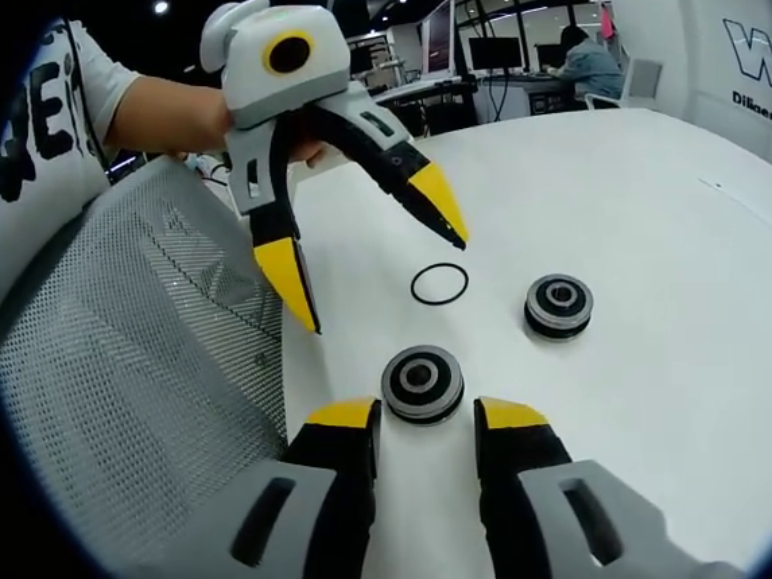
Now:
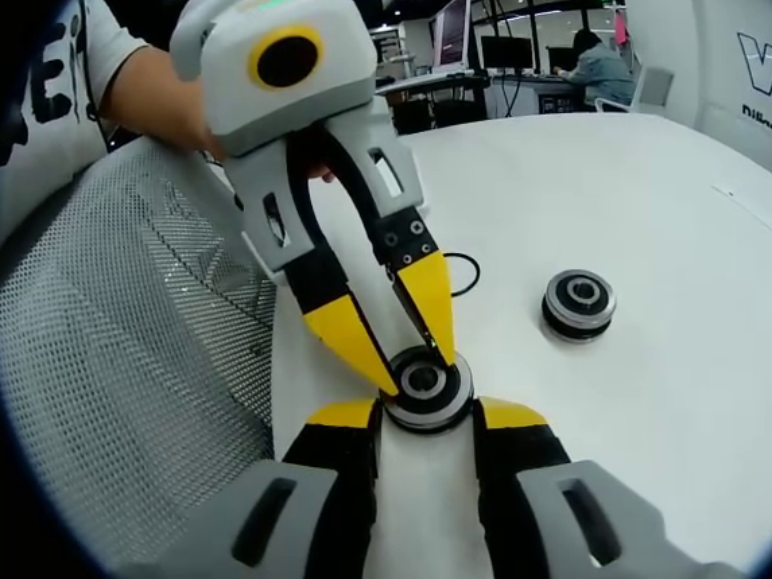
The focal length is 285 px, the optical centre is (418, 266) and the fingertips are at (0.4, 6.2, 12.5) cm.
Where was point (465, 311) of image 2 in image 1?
[455, 317]
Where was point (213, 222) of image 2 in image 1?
[214, 237]
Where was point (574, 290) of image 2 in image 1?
[553, 294]
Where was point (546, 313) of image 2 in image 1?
[527, 315]
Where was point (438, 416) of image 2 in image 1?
[432, 407]
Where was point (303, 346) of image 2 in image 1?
[308, 353]
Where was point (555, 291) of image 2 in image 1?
[535, 296]
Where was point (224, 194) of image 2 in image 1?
[223, 212]
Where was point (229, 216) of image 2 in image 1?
[230, 231]
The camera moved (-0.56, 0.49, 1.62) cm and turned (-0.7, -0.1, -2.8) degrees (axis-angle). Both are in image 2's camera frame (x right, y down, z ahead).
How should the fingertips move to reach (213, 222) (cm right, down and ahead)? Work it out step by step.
Same point in image 1: (214, 237)
Lens distortion: too large to triangulate
Estimated depth ~ 21.8 cm
Right of the camera ~ -19.6 cm
Down from the camera ~ -4.1 cm
Offset = (right, down, depth) - fingertips = (-19.6, -4.1, 21.8) - (0.4, 6.2, 12.5) = (-20.0, -10.3, 9.3) cm
Between the fingers? no
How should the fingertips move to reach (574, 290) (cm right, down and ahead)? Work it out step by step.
Same point in image 1: (553, 294)
Lens distortion: too large to triangulate
Estimated depth ~ 13.8 cm
Right of the camera ~ 8.4 cm
Down from the camera ~ 1.3 cm
Offset = (right, down, depth) - fingertips = (8.4, 1.3, 13.8) - (0.4, 6.2, 12.5) = (8.0, -4.9, 1.3) cm
Between the fingers? no
